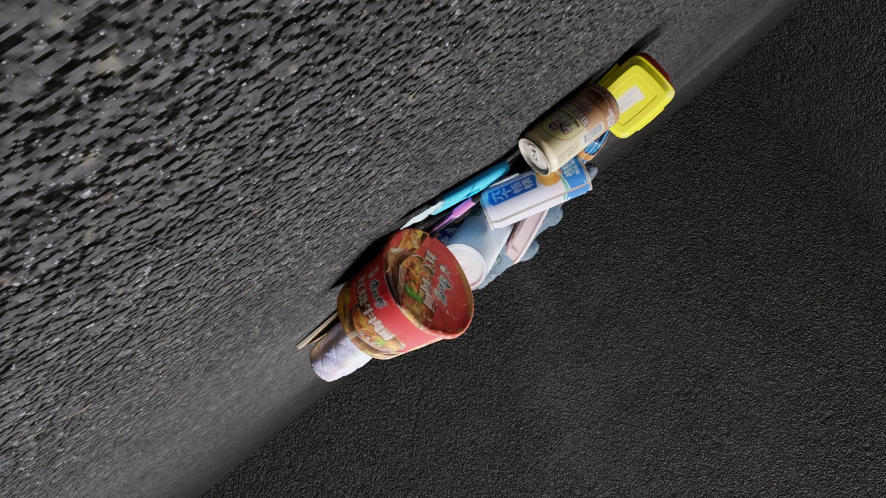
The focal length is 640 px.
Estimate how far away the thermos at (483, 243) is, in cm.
87.4
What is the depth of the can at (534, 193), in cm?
79.6
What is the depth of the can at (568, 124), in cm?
76.0
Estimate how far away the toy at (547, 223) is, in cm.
127.0
